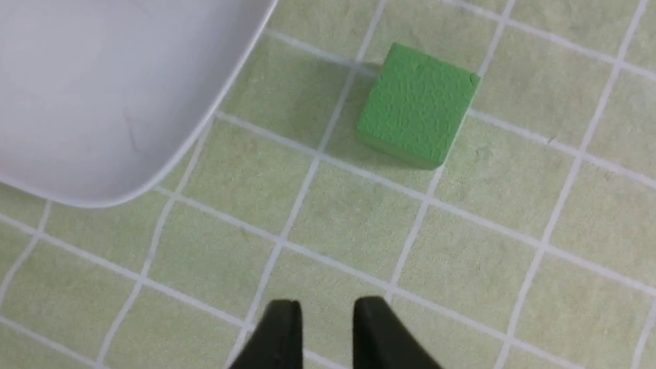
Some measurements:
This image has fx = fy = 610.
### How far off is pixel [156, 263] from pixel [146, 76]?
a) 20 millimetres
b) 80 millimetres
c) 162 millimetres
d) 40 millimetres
b

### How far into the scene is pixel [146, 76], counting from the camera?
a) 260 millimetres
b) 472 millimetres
a

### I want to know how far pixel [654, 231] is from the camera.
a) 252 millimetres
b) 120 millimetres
a

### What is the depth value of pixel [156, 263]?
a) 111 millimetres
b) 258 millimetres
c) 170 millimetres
b

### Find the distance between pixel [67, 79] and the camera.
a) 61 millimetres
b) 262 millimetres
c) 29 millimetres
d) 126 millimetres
b

